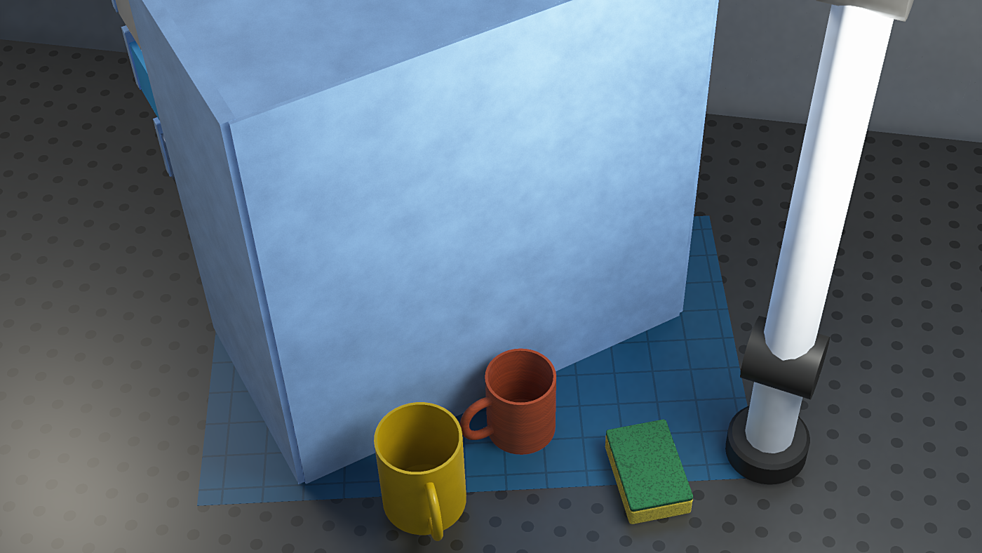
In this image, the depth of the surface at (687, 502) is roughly 1.48 m.
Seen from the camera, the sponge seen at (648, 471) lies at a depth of 1.50 m.
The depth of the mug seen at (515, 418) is 1.50 m.
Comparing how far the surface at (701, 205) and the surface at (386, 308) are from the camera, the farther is the surface at (701, 205).
